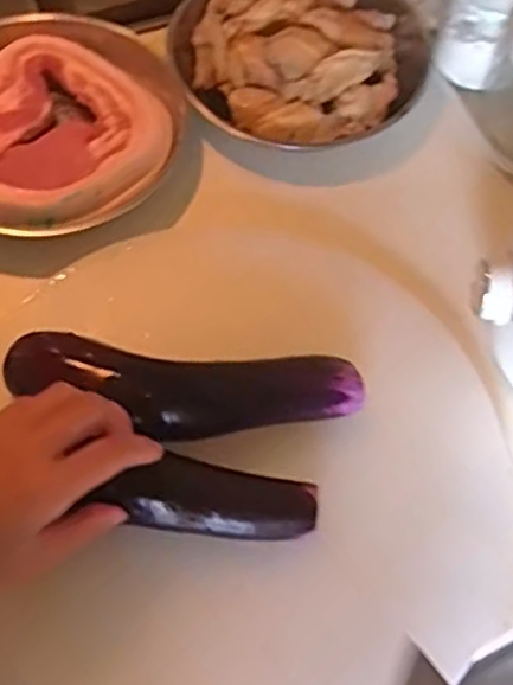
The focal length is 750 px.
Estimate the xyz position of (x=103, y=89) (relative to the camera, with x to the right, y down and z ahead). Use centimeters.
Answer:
(-12.8, -21.1, 62.1)

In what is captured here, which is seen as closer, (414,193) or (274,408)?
(274,408)

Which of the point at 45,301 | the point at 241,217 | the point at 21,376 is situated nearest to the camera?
the point at 21,376

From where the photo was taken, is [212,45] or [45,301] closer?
[45,301]

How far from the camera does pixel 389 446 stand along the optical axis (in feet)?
1.717

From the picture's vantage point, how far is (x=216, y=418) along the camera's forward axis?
472 mm

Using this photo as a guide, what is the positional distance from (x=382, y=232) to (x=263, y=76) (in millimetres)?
171

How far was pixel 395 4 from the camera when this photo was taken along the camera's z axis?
0.676 meters

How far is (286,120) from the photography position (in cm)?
61.4

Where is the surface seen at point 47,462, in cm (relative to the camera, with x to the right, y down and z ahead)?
(-10.6, 6.1, 38.8)

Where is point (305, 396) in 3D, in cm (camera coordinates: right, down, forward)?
(3.1, 3.4, 47.9)

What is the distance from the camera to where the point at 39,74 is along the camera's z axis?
632 mm

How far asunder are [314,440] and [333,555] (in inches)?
3.05

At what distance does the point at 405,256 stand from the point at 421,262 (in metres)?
0.013

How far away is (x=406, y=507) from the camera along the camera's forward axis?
20.17 inches

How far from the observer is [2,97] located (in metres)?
0.618

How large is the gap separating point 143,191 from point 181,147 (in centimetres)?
5.0

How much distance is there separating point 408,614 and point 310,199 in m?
0.322

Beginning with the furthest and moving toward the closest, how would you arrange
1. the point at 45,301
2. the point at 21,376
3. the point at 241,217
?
the point at 241,217
the point at 45,301
the point at 21,376

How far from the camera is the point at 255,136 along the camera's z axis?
24.55 inches

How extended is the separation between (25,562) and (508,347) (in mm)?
337

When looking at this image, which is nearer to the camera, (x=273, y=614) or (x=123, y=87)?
(x=273, y=614)

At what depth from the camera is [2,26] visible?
0.640 m
